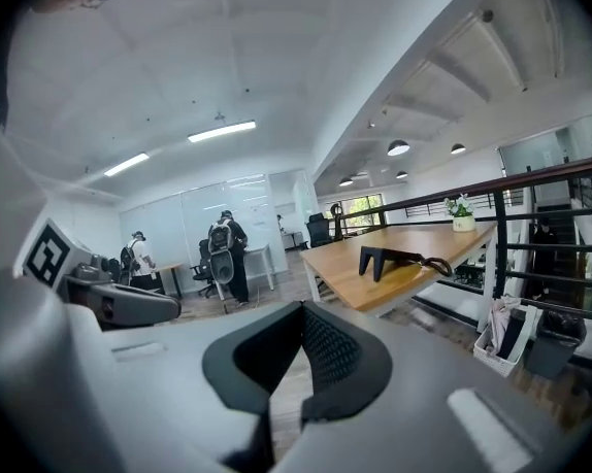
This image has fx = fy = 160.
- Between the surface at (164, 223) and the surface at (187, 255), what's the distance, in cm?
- That's roughly 98.8 centimetres.
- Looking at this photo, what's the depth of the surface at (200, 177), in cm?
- The depth is 323.7 centimetres.
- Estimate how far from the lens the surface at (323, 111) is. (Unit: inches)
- 88.9 inches or so.
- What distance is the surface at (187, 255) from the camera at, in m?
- I'd estimate 3.341 metres.
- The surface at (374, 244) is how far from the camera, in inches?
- About 36.4 inches.
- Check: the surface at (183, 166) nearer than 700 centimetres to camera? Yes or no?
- yes
